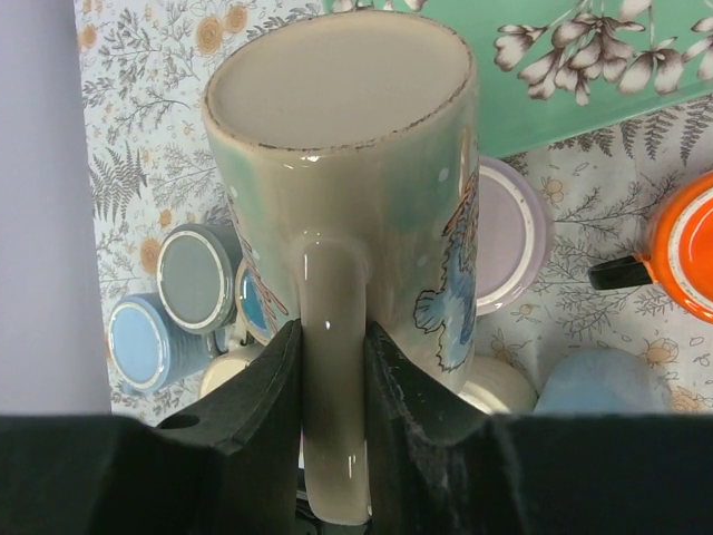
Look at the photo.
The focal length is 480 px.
### Depth to the spot at pixel column 189, row 460, please.
4.4 cm.

### If I drew a straight line from the spot at pixel column 321, row 247 to the spot at pixel column 576, row 191, how long would it be?
28.5 cm.

### How long would a straight line from the spot at pixel column 587, row 382 to the spot at pixel column 183, row 414 be?
27.1 cm.

### Range to the spot at pixel column 576, row 191?
34.8 cm.

### Less than 9 cm between the lens and the spot at pixel column 321, row 247? True or false?
False.

### The spot at pixel column 189, row 460 to the spot at pixel column 627, row 401, how far?
28.3 cm.

### distance camera the spot at pixel column 183, row 414
7.8 cm.

### please estimate depth for the spot at pixel column 627, row 401
26.8 cm.

